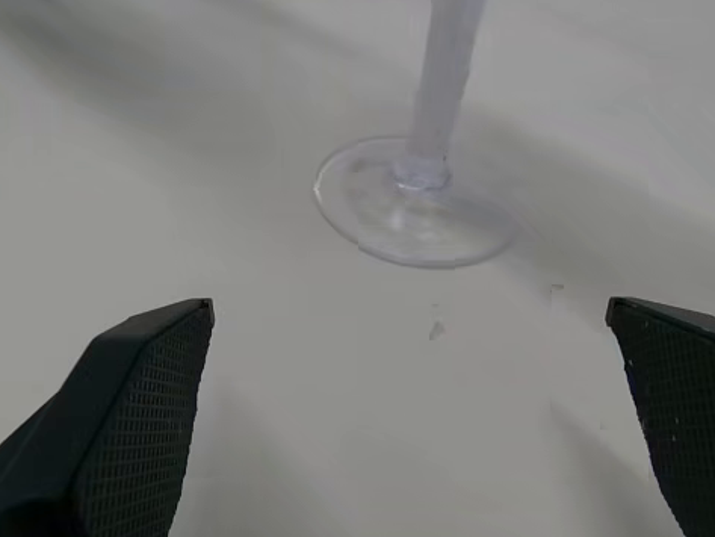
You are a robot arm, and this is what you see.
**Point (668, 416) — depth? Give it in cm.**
8.5 cm from the camera.

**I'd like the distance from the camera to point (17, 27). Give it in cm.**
About 29.5 cm.

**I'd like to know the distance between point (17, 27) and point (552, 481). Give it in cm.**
About 31.8 cm, straight-line.

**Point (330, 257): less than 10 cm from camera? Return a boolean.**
False

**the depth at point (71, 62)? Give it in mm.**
About 275 mm from the camera.

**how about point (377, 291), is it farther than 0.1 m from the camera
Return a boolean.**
True

